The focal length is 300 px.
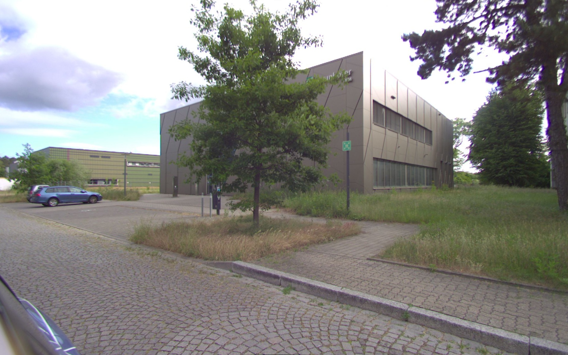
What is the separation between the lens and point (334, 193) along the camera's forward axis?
1676 centimetres

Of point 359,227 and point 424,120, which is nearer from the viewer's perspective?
point 359,227

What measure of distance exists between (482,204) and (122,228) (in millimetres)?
16198

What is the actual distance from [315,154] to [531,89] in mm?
6822

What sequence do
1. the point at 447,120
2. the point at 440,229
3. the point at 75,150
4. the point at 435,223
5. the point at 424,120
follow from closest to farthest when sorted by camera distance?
the point at 440,229
the point at 435,223
the point at 424,120
the point at 447,120
the point at 75,150

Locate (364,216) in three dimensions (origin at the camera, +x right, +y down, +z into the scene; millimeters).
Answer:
(3392, 1535, 11775)

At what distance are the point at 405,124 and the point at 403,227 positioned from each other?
772 inches

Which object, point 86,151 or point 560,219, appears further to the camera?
point 86,151

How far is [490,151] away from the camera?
44.1m

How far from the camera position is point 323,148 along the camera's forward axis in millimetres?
7472

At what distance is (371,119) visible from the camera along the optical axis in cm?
2057

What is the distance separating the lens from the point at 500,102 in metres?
40.7

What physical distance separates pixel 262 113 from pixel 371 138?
14962 millimetres

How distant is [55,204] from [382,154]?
24433 millimetres

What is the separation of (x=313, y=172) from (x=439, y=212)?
20.8 feet

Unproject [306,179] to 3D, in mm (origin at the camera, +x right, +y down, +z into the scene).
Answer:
(882, 94, 9506)

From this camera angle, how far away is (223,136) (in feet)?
27.4

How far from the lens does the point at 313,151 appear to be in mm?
7513

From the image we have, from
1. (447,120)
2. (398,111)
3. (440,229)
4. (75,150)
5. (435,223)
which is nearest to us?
(440,229)

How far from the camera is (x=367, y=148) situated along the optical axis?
2001 cm

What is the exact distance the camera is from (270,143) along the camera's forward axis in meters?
7.43

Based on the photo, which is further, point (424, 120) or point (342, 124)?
point (424, 120)

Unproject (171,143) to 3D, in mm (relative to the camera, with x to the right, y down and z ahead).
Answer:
(-13133, -3865, 35978)
